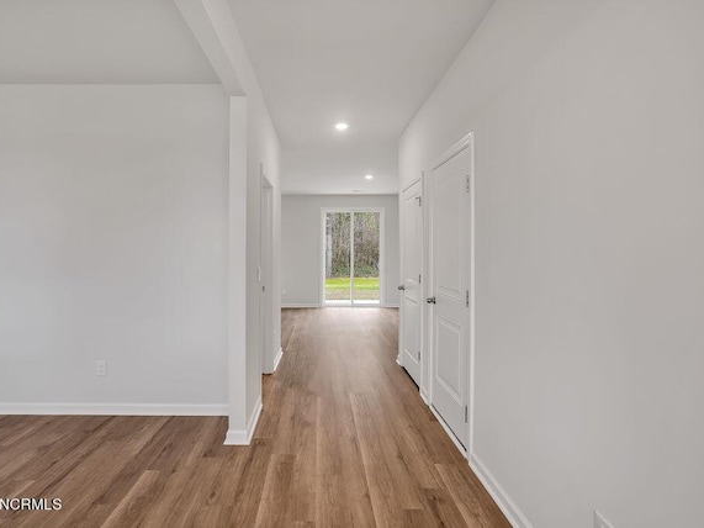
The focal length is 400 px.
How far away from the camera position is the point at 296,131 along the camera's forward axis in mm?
4487

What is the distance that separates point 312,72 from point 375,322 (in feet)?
16.7

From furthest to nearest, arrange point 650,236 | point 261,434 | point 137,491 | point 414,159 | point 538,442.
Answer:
1. point 414,159
2. point 261,434
3. point 137,491
4. point 538,442
5. point 650,236

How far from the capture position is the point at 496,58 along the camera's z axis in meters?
2.14

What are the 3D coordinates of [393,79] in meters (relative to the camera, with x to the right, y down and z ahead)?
(0.32, -1.42, 3.13)

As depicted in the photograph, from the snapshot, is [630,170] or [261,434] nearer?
[630,170]

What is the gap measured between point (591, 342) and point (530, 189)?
0.71m

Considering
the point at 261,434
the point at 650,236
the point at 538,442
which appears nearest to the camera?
the point at 650,236

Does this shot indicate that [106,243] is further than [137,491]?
Yes

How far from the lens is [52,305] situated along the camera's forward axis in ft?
10.2

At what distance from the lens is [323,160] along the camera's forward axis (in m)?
5.94

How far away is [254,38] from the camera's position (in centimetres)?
253

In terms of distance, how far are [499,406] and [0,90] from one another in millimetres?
4185

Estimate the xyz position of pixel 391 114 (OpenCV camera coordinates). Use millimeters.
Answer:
(374, -1439, 3894)

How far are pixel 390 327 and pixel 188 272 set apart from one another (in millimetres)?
4350

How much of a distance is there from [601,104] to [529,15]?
28.2 inches

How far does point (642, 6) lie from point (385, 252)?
26.7ft

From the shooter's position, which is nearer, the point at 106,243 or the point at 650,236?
the point at 650,236

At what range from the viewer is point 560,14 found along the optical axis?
61.3 inches

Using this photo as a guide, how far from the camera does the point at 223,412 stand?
3.16 metres

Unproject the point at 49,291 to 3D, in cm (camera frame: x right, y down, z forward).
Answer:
(-237, 22, 310)

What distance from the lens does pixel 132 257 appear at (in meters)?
3.13

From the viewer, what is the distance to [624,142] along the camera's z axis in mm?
1235
